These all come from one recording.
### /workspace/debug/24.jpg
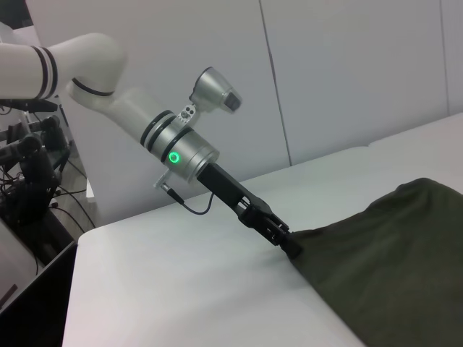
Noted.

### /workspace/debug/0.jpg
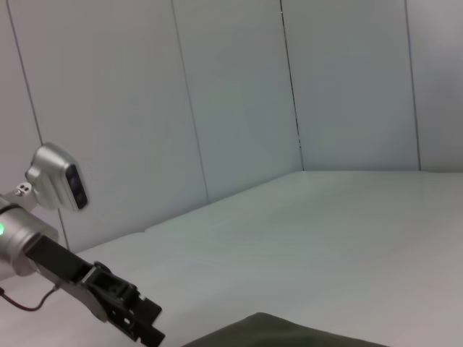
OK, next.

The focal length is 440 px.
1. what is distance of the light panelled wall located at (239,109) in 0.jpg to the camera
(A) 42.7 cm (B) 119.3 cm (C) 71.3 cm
B
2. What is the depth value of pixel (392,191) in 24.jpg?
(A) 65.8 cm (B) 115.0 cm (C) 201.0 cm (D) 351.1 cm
A
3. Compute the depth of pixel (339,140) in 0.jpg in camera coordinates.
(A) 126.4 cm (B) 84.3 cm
A
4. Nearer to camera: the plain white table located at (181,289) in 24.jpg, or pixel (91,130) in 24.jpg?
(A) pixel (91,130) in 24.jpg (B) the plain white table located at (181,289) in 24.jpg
B
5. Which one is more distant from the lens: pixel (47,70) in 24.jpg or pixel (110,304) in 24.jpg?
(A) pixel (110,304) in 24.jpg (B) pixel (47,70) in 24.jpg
A
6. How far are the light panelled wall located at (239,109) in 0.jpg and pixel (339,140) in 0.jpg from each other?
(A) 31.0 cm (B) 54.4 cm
A
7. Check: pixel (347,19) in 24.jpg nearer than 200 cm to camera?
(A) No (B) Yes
B
